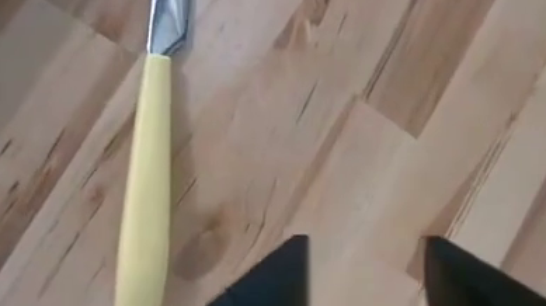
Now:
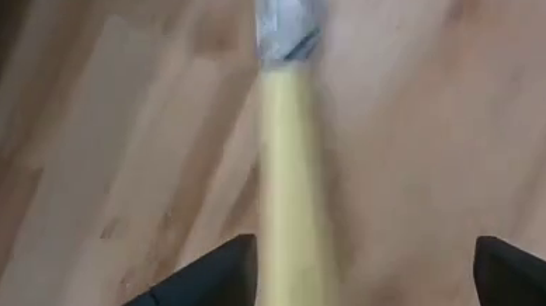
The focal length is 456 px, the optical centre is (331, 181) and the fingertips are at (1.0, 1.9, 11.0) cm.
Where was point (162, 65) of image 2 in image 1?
[68, 37]
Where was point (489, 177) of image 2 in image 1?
[292, 150]
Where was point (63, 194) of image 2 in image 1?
out of view
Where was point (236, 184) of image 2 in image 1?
[111, 130]
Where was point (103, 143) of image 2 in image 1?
[11, 85]
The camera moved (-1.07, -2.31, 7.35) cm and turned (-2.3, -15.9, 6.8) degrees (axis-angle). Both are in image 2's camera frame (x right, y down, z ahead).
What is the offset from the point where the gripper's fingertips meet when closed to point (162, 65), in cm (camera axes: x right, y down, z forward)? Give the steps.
In image 1: (68, 37)
Lens distortion: small
With the camera's turn undone = (68, 37) rotated by (2.3, 15.9, -6.8) degrees = (200, 56)
Disparity in x = 200 - 162 = 38 px
Pixels from centre = 200 - 331 = -131 px
Depth = (focal length * move right - pixels from centre * move ahead) / disparity = (456 * (-1.07) - (-131) * 7.35) / 38 = (-487.92 - (-962.85)) / 38 = 474.93 / 38 = 12.5 cm
Right of the camera = (x - centre x) * depth / focal length = (162 - 331) * 12.5 / 456 = -4.6 cm
Down from the camera = (y - centre y) * depth / focal length = (65 - 181) * 12.5 / 456 = -3.2 cm
From the fingertips = (right, down, depth) - fingertips = (-4.6, -3.2, 12.5) - (1.0, 1.9, 11.0) = (-5.6, -5.1, 1.5) cm
Would the fingertips close on that exact spot? no
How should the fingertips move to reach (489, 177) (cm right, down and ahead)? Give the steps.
In image 1: (292, 150)
Lens distortion: small
With the camera's turn undone = (292, 150) rotated by (2.3, 15.9, -6.8) degrees = (415, 128)
Disparity in x = 415 - 489 = -74 px
Pixels from centre = 415 - 331 = 84 px
Depth = (focal length * move right - pixels from centre * move ahead) / disparity = (456 * (-1.07) - 84 * 7.35) / (-74) = (-487.92 - 617.4) / (-74) = -1105.32 / (-74) = 14.9 cm
Right of the camera = (x - centre x) * depth / focal length = (489 - 331) * 14.9 / 456 = 5.2 cm
Down from the camera = (y - centre y) * depth / focal length = (177 - 181) * 14.9 / 456 = -0.1 cm
From the fingertips = (right, down, depth) - fingertips = (5.2, -0.1, 14.9) - (1.0, 1.9, 11.0) = (4.2, -2.0, 3.9) cm
Would the fingertips close on that exact spot? no
